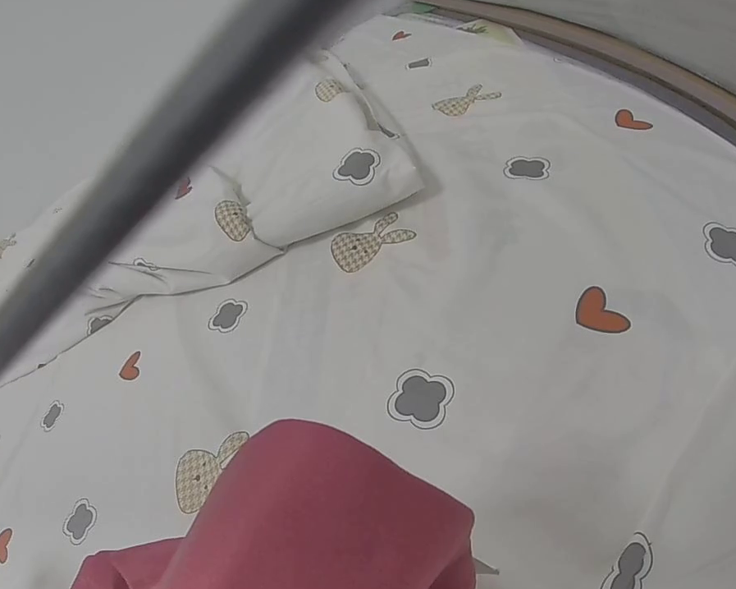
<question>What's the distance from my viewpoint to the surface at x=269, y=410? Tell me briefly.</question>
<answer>In camera coordinates, the surface at x=269, y=410 has a depth of 0.337 m.</answer>
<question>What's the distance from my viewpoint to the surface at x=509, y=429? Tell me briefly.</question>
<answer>In camera coordinates, the surface at x=509, y=429 has a depth of 0.278 m.</answer>
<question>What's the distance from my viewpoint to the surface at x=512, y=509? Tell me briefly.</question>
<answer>In camera coordinates, the surface at x=512, y=509 has a depth of 0.241 m.</answer>
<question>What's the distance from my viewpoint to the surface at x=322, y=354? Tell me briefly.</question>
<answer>In camera coordinates, the surface at x=322, y=354 has a depth of 0.364 m.</answer>
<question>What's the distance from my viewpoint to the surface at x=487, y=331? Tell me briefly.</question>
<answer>In camera coordinates, the surface at x=487, y=331 has a depth of 0.334 m.</answer>
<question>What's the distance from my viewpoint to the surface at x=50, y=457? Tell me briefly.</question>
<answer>In camera coordinates, the surface at x=50, y=457 has a depth of 0.374 m.</answer>
